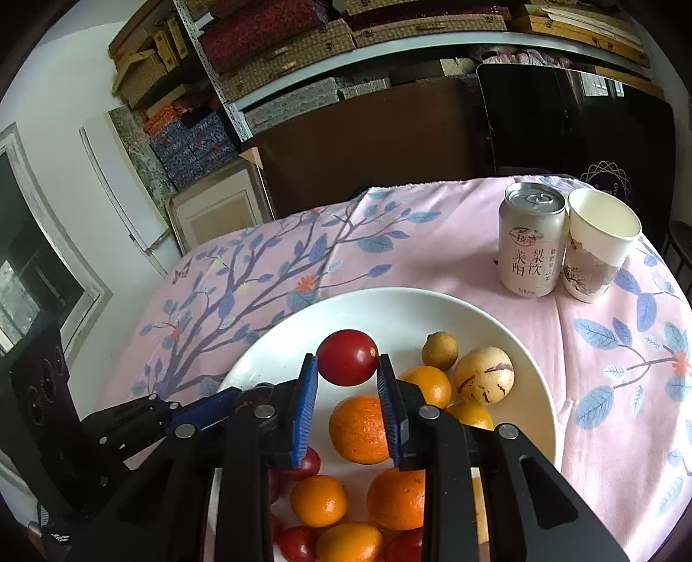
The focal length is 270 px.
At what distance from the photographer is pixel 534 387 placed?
13.0 centimetres

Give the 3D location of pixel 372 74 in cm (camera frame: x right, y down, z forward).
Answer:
(9.6, -85.8, 77.1)

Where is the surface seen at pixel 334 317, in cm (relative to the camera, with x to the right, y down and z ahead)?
(-1.2, 2.1, 23.9)

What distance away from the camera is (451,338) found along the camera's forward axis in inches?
7.00

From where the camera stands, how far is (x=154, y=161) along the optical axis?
106.3 centimetres

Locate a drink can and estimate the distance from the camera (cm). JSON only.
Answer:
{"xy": [532, 239], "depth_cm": 16.5}

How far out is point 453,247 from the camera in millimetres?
283

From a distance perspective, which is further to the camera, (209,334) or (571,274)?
(209,334)

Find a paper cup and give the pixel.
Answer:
(601, 246)

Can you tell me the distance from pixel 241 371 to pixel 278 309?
4.24 inches

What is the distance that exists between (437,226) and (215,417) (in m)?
0.310

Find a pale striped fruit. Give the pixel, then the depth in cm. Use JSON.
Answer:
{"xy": [485, 375], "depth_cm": 14.1}

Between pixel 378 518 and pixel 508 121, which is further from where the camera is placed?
pixel 508 121

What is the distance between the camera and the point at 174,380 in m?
0.286

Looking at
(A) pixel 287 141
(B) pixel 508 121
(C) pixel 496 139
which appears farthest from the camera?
(A) pixel 287 141

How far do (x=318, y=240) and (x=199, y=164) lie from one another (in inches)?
46.39

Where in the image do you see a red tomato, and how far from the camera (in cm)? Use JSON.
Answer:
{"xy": [347, 357], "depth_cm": 11.8}

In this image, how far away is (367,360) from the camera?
120mm

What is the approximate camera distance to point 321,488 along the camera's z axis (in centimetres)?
12.8

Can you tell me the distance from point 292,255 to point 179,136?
4.070ft

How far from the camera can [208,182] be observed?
3.353 feet
